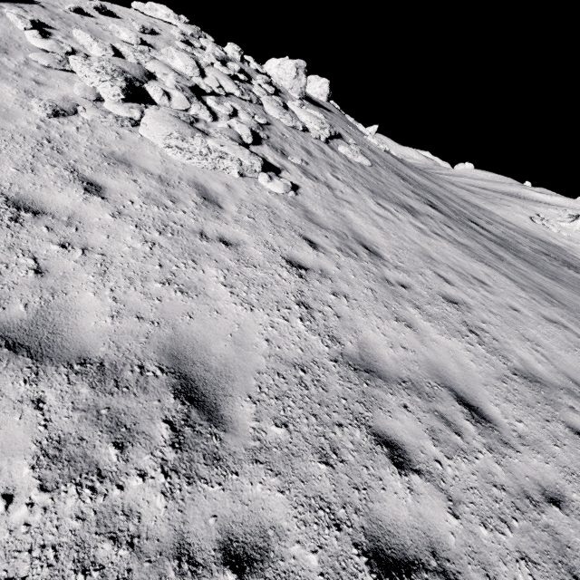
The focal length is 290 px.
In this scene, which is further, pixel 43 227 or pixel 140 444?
pixel 43 227

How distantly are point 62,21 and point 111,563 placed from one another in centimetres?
1450

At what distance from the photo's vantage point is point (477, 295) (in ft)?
26.2

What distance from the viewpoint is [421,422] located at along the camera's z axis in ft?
12.9

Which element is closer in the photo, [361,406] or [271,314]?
[361,406]

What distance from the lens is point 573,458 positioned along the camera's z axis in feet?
14.6

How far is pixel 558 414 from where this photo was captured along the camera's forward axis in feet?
17.0

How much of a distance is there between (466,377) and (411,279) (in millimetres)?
2742

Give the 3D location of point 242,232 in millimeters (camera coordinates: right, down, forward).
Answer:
(-913, -1104, 5562)

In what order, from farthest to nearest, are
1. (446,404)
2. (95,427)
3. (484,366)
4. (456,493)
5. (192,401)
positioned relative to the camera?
(484,366), (446,404), (456,493), (192,401), (95,427)

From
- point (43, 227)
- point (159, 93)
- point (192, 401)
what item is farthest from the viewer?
point (159, 93)

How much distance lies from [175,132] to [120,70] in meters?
2.93

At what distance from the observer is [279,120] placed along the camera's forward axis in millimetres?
12633

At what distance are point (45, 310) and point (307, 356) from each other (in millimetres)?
3115

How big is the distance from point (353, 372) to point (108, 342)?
3.12m

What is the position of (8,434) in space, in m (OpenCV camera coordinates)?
(-2.21, 1.13, 2.28)

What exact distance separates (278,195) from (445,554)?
7154 millimetres

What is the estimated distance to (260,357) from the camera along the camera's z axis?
147 inches

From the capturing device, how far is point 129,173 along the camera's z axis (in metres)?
5.47

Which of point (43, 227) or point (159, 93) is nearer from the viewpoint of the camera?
point (43, 227)

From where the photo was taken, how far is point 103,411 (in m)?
2.62

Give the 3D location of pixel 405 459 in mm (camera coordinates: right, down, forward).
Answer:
(1356, 1984, 3404)

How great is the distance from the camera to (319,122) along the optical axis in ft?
49.1
